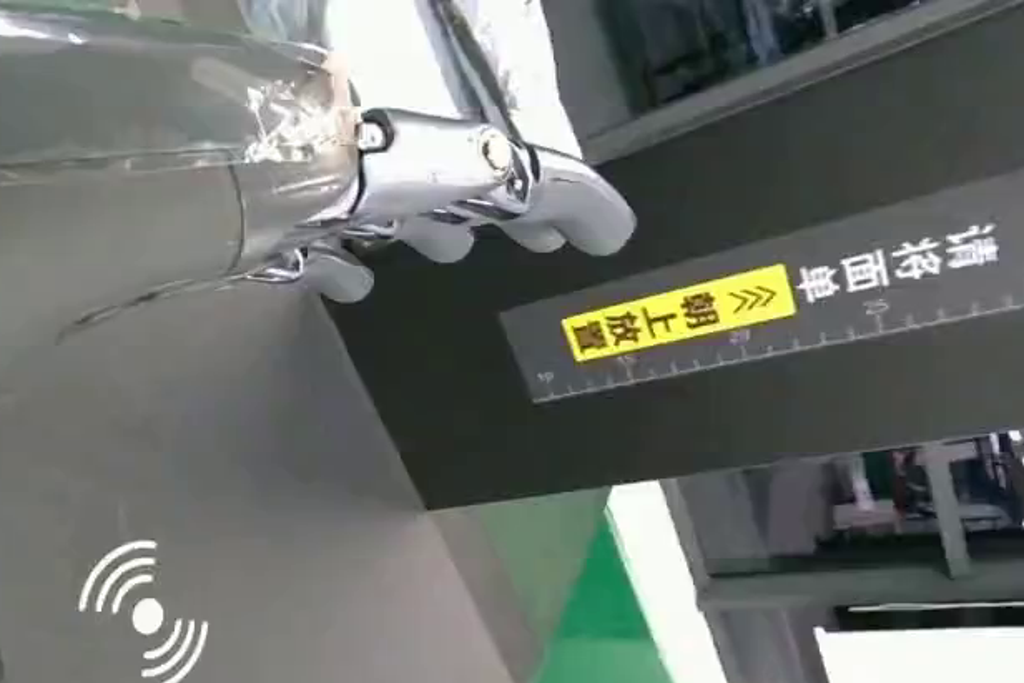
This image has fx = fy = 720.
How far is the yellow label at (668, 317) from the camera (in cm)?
27.3
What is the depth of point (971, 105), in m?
0.21
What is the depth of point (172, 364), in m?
0.28
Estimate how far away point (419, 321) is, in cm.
33.1
